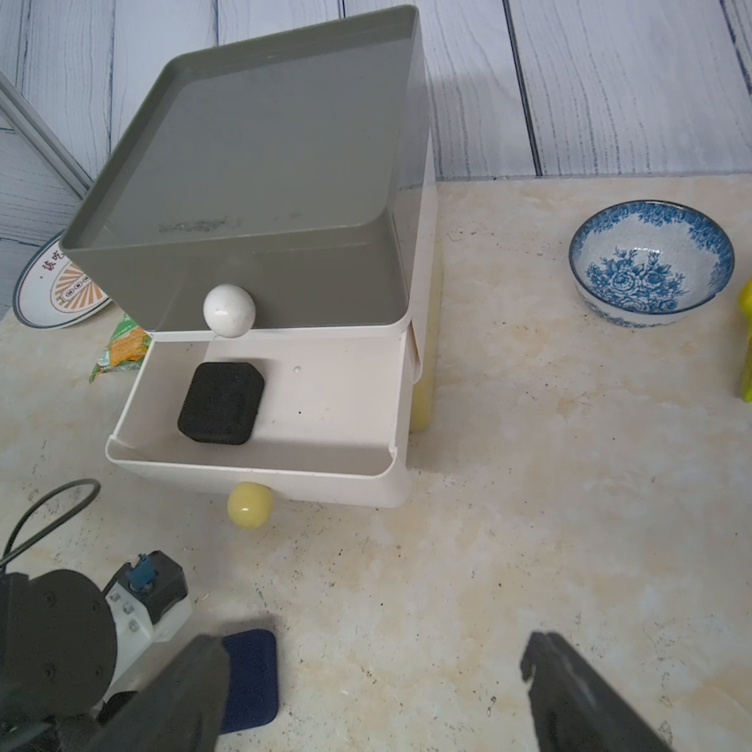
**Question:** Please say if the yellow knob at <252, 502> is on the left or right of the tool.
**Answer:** Left

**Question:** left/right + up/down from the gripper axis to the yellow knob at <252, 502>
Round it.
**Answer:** Left by 3 in and down by 3 in

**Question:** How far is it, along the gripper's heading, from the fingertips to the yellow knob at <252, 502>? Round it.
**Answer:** 6 in

